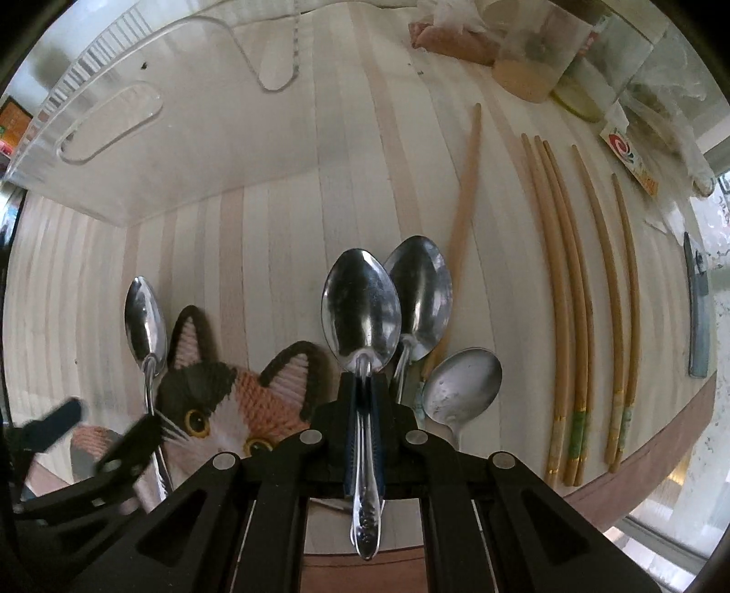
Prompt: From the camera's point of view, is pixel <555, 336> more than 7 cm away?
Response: Yes

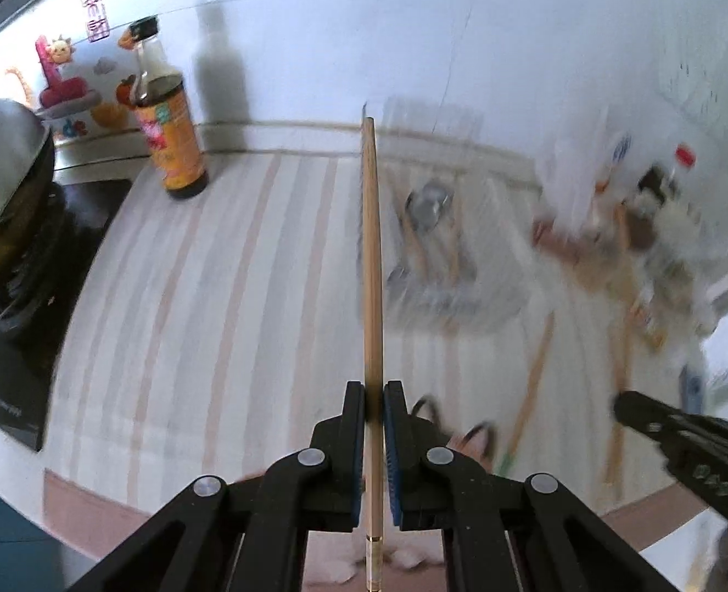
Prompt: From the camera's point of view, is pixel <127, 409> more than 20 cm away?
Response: Yes

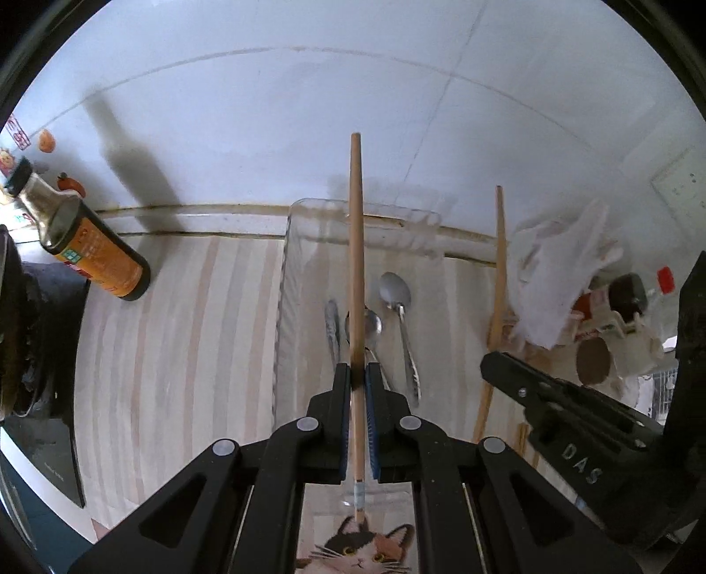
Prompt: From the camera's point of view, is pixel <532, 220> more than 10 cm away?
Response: Yes

